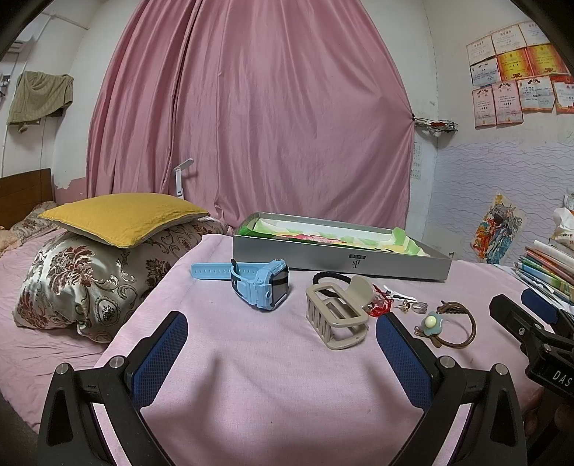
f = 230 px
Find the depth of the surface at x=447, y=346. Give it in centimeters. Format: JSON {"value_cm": 15.9}
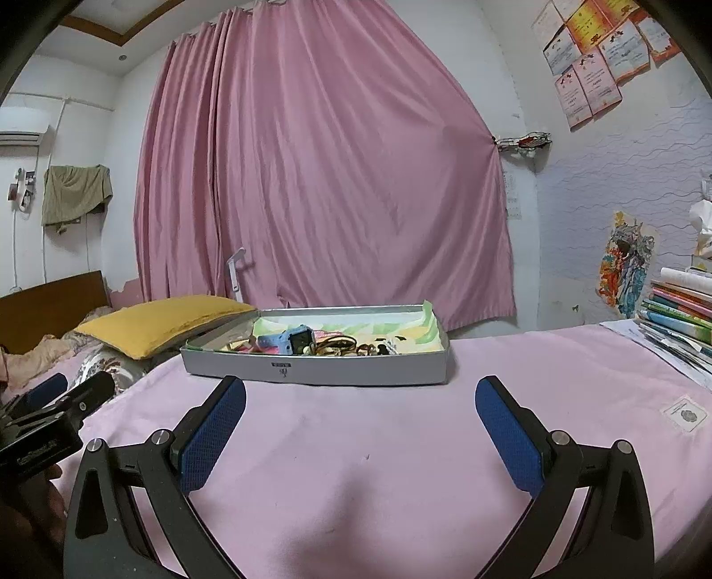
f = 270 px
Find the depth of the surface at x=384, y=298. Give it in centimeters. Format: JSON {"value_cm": 142.5}
